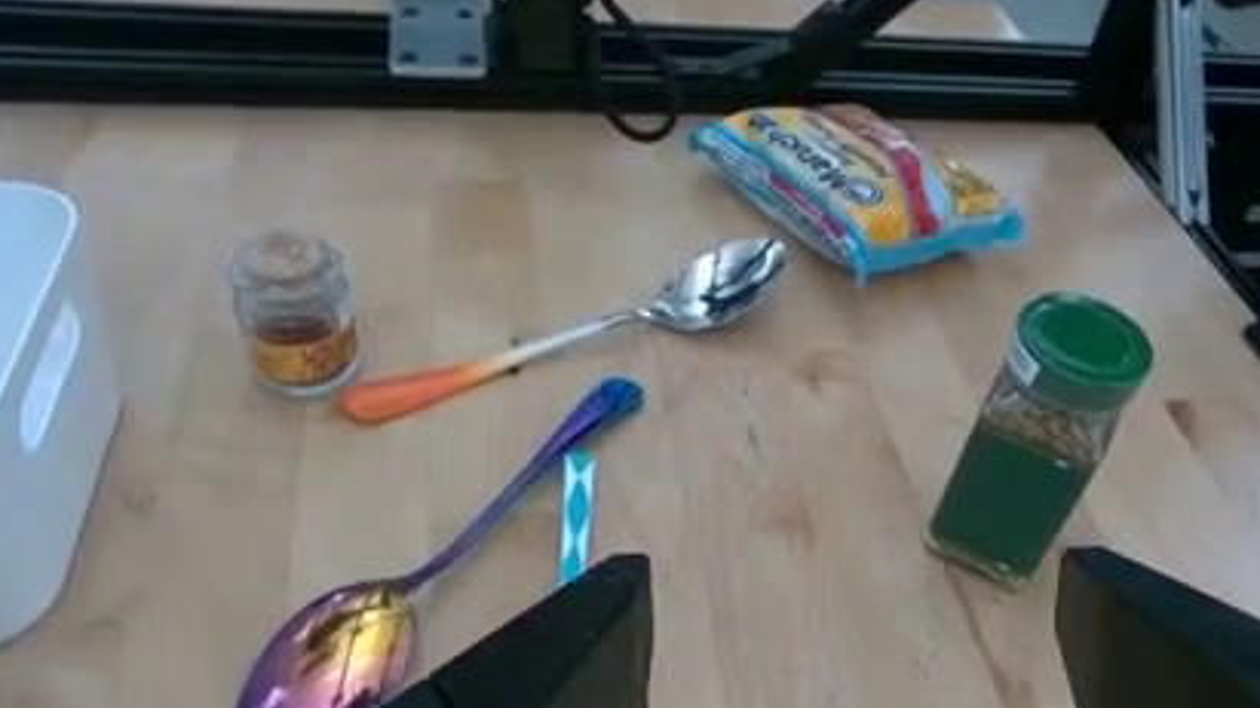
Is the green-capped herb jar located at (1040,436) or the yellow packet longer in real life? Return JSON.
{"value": "yellow packet"}
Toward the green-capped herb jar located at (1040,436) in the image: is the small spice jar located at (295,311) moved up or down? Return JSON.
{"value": "down"}
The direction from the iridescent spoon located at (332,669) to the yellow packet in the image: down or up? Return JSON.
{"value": "up"}
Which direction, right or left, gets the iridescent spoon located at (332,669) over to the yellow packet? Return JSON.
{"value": "right"}
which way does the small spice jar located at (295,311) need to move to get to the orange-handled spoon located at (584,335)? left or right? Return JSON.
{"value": "right"}
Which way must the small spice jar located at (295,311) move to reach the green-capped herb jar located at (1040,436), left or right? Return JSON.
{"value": "right"}
